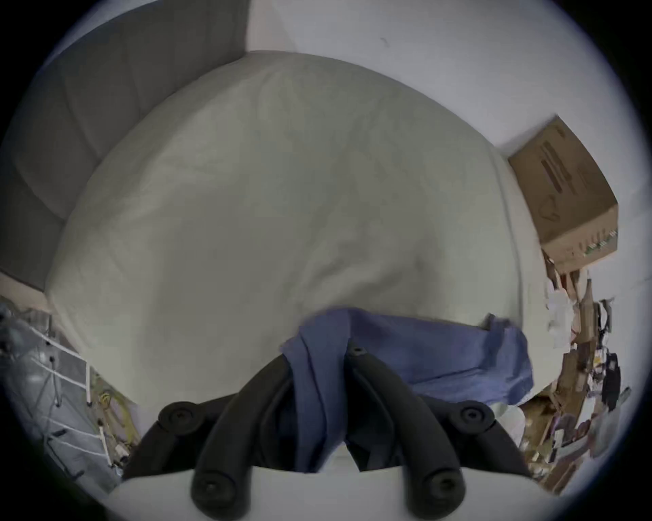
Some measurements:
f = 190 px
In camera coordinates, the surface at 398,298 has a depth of 240 mm.
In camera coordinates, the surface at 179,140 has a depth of 248 mm.
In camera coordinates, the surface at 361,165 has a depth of 300 mm.
